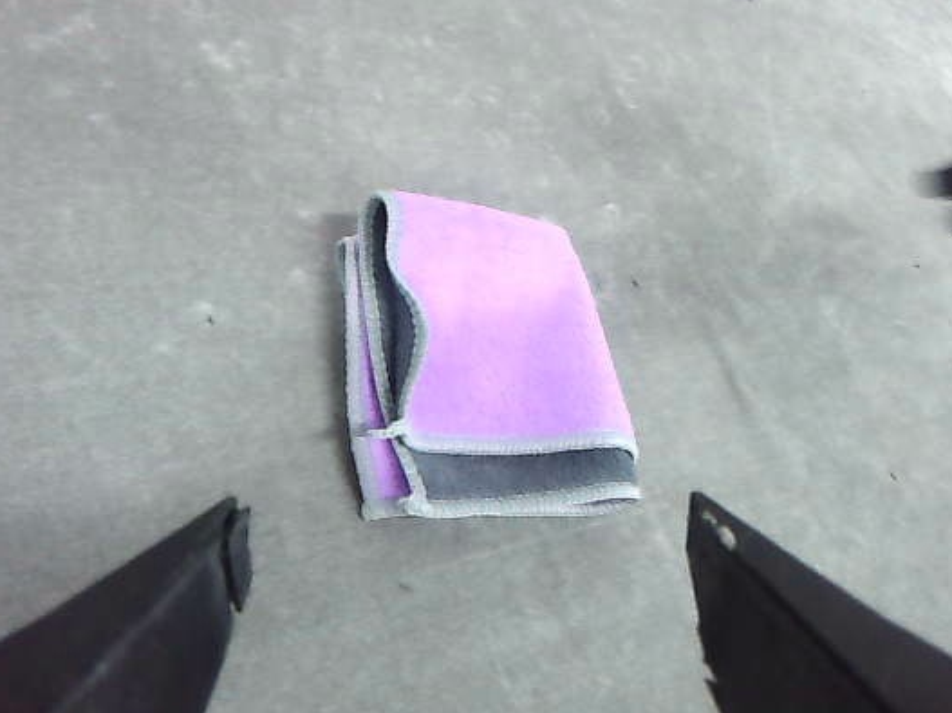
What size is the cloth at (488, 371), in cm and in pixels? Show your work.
True size ~ 13.4 cm
Opposite edges: (480, 207), (496, 513)
Apparent size = sqrt((496 - 480)**2 + (513 - 207)**2) = 306 px
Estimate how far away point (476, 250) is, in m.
0.353
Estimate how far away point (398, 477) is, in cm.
30.1
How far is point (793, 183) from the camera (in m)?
0.541
